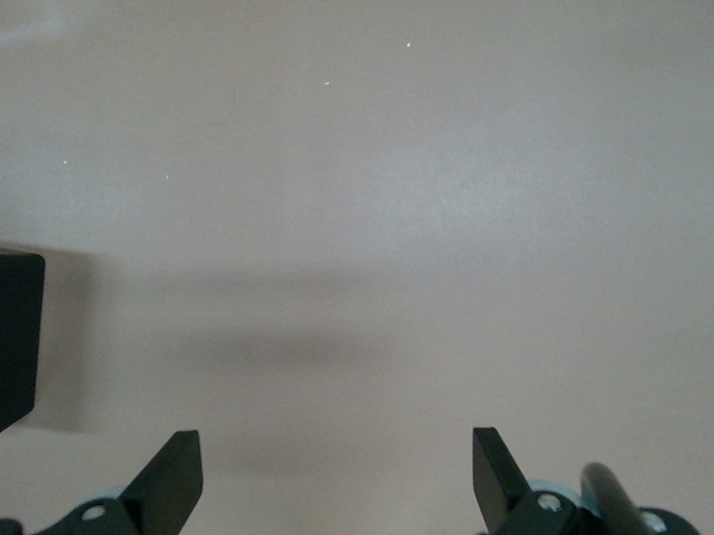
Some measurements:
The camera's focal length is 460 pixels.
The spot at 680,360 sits 59 centimeters from the camera.
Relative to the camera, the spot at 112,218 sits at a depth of 62 centimeters.
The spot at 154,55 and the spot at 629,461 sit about 83 centimeters from each other.
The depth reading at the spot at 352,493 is 63 centimeters.
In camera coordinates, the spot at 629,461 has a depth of 61 centimeters.
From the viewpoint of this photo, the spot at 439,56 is 58 centimeters away.
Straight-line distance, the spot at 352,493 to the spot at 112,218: 49 centimeters.
